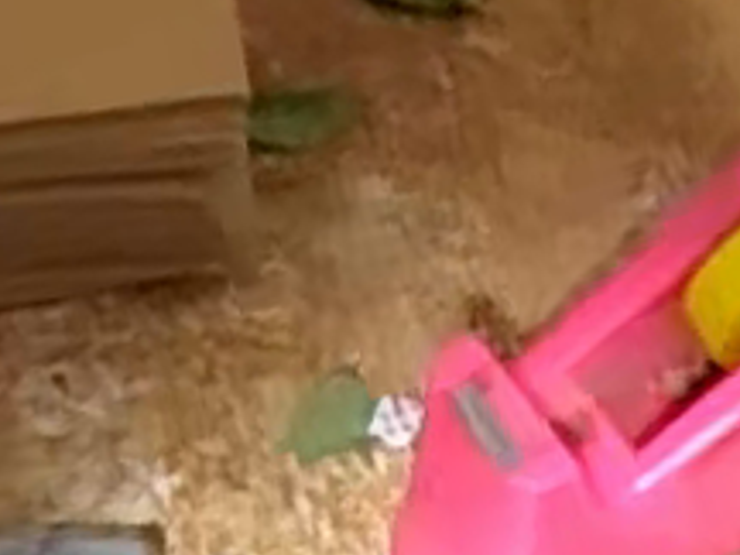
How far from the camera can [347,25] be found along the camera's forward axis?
0.71 metres

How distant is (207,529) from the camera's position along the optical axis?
0.63m

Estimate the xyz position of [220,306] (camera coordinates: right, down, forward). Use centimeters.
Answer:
(-4.5, 0.9, 66.0)

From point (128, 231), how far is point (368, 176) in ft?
0.28

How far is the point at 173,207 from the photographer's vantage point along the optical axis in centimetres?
63.9

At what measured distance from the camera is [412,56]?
712mm

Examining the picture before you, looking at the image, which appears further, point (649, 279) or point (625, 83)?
point (625, 83)

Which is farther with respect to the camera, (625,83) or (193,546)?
(625,83)

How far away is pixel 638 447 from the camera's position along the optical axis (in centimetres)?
56.7

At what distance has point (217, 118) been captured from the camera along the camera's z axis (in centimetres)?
61.4

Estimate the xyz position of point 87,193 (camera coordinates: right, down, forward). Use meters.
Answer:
(-0.081, -0.024, 0.627)

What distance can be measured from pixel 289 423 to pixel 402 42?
14.3 centimetres

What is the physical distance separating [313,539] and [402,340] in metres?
0.07

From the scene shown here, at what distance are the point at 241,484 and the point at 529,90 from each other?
167 millimetres

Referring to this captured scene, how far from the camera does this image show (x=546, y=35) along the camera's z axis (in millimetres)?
718

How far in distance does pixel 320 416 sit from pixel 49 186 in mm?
105

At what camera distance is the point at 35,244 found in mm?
644

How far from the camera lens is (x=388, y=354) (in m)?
0.66

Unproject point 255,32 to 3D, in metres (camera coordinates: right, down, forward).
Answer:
(-0.038, -0.081, 0.718)

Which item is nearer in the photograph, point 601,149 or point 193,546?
point 193,546

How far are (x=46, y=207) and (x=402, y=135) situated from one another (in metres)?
0.12
